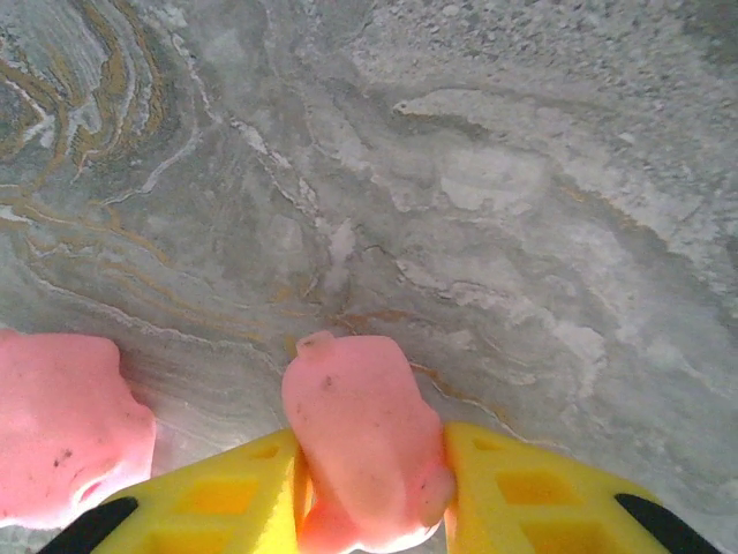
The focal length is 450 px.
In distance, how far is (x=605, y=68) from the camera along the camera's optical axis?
3.88 inches

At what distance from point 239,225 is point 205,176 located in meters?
0.014

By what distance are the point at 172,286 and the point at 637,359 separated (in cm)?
11.2

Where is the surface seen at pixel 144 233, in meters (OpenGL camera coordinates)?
(-0.055, 0.011, -0.110)

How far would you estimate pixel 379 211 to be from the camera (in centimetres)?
10.5

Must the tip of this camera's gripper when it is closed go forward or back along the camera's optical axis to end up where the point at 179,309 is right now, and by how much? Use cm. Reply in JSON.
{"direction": "forward", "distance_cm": 1.8}

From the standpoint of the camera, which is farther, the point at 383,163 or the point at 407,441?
the point at 383,163

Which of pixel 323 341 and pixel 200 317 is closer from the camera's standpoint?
pixel 323 341

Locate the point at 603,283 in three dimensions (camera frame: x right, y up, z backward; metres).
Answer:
(0.054, -0.001, -0.103)

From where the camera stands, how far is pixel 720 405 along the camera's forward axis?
0.104 m

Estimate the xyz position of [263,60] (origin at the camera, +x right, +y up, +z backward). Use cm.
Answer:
(-2.5, 5.0, -10.4)

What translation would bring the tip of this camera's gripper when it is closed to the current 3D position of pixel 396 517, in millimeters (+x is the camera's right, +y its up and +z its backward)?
(3, -5, 17)

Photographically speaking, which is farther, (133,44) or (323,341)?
(133,44)

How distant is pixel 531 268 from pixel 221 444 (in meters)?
0.088

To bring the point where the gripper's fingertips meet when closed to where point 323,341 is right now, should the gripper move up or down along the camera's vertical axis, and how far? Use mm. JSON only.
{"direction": "up", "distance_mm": 24}

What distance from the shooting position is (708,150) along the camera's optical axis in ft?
0.324

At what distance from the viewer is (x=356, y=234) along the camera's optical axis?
0.348 feet

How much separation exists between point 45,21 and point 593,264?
0.463ft

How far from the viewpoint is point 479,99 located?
101mm

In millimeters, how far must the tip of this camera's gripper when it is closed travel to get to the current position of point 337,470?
17

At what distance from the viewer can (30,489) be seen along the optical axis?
90 millimetres

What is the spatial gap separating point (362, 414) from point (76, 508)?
0.209ft

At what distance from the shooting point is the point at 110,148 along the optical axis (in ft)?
0.355

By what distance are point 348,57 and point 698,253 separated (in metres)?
0.091

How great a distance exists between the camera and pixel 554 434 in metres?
0.107
